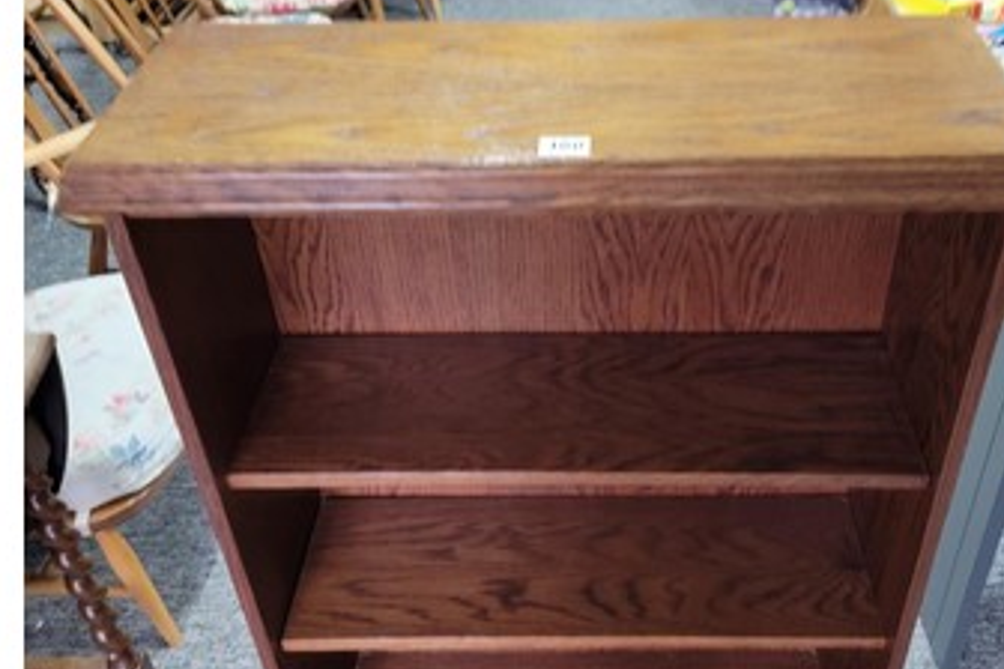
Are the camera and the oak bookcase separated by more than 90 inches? no
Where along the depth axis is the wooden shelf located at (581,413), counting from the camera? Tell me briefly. Looks like 45.9 inches.
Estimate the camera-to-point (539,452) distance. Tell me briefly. Approximately 44.3 inches.
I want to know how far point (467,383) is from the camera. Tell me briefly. Around 47.0 inches.
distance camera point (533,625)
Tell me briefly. The depth is 50.3 inches.
